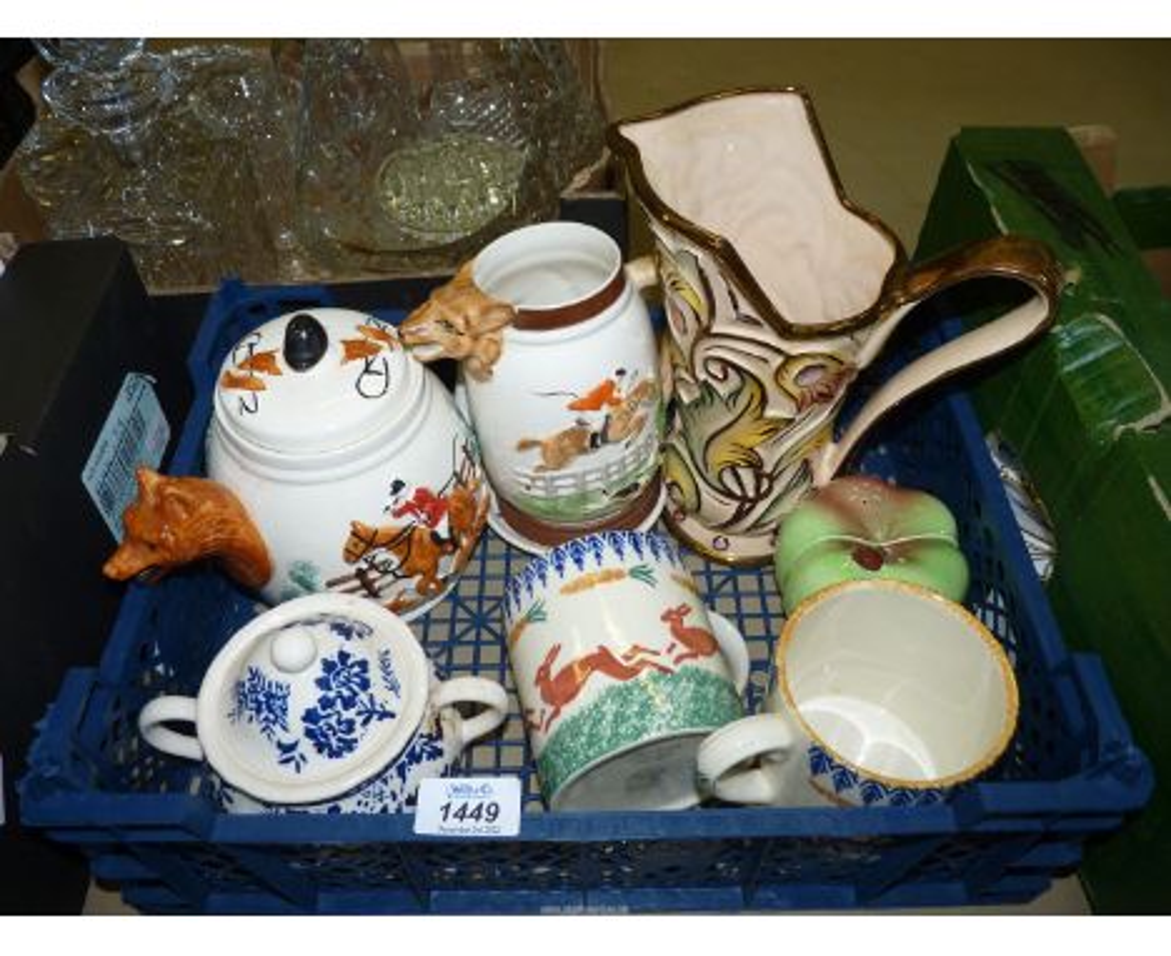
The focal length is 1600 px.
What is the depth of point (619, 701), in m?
0.684
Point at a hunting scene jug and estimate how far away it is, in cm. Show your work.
Position in the image: (321, 474)
Endpoints: (126, 514), (471, 439)
Size in the image = √((471 - 126)² + (514 - 439)²) = 353 px
Real size ≈ 15.8 cm
Distance from the camera = focal length · real size / size in the image = 1600 · 15.8 / 353 = 71.6 cm
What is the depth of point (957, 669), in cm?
71.7
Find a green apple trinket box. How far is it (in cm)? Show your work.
Position in the image: (869, 541)
Endpoints: (776, 541), (957, 539)
Size in the image = √((957 - 776)² + (541 - 539)²) = 181 px
Real size ≈ 8.6 cm
Distance from the camera = focal length · real size / size in the image = 1600 · 8.6 / 181 = 76.0 cm
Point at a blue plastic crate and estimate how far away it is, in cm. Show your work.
Position in the image: (591, 854)
Endpoints: (31, 754), (1132, 744)
Size in the image = √((1132 - 31)² + (754 - 744)²) = 1101 px
Real size ≈ 48.6 cm
Distance from the camera = focal length · real size / size in the image = 1600 · 48.6 / 1101 = 70.6 cm
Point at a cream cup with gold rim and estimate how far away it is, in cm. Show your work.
Position in the image: (869, 704)
Endpoints: (699, 772), (1004, 651)
Size in the image = √((1004 - 699)² + (772 - 651)²) = 328 px
Real size ≈ 14.9 cm
Distance from the camera = focal length · real size / size in the image = 1600 · 14.9 / 328 = 72.7 cm
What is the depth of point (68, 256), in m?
0.826
